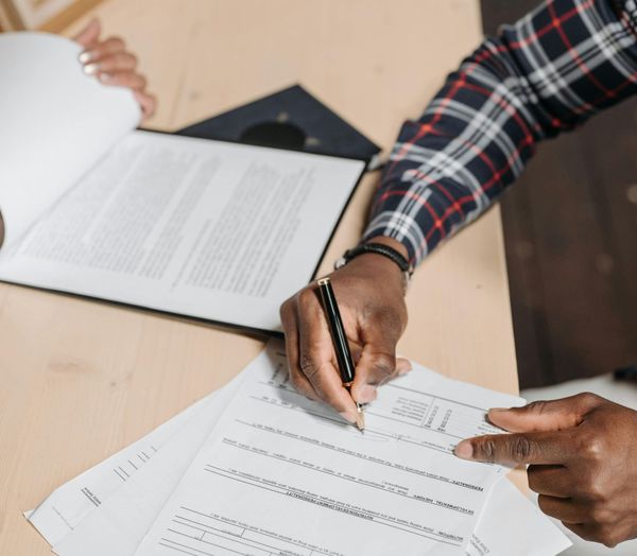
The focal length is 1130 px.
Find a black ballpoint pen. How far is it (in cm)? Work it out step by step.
Pixel: (339, 341)
Edge pixels: (323, 278), (362, 429)
Size in the image = √((362 − 323)² + (429 − 278)²) = 156 px
Physical size ≈ 12.5 cm
Distance = focal length × physical size ÷ size in the image = 1130 × 12.5 ÷ 156 = 90.5 cm
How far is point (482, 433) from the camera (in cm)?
89.8
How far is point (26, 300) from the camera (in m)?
1.030
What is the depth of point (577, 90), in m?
1.120
